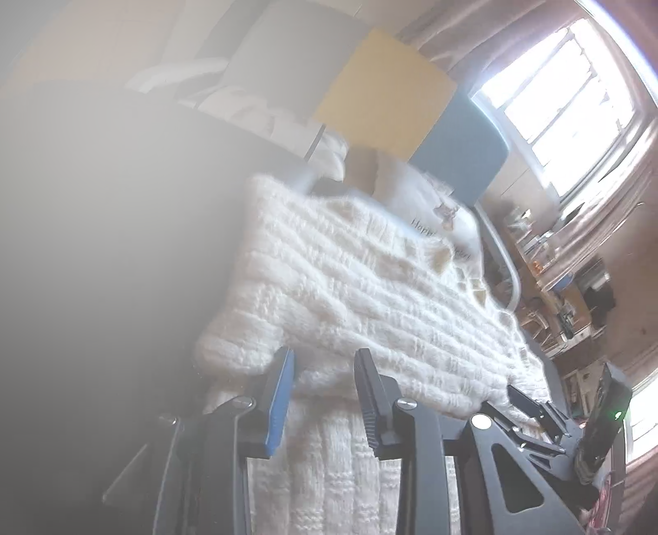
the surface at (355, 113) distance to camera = 70.5 cm
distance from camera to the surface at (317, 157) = 56.6 cm
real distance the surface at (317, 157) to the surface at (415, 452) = 62.9 cm
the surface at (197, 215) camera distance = 16.7 cm
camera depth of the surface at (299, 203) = 16.7 cm
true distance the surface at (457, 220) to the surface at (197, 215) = 82.5 cm
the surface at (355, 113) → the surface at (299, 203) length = 76.3 cm
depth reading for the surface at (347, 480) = 9.4 cm
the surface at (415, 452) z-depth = 5.4 cm
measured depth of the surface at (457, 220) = 75.8 cm
